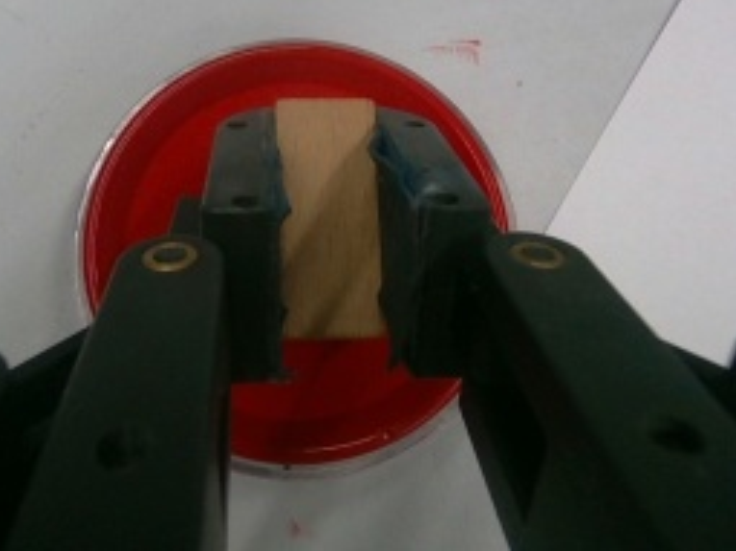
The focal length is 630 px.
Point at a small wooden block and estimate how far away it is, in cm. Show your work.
Position in the image: (324, 125)
Edge pixels: (323, 102), (335, 336)
Apparent size = √((335 − 323)² + (336 − 102)²) = 234 px
Real size ≈ 3.7 cm
Distance from the camera = focal length × real size / apparent size = 630 × 3.7 / 234 = 10.0 cm
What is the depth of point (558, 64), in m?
0.136
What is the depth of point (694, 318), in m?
0.123
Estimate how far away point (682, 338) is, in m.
0.122
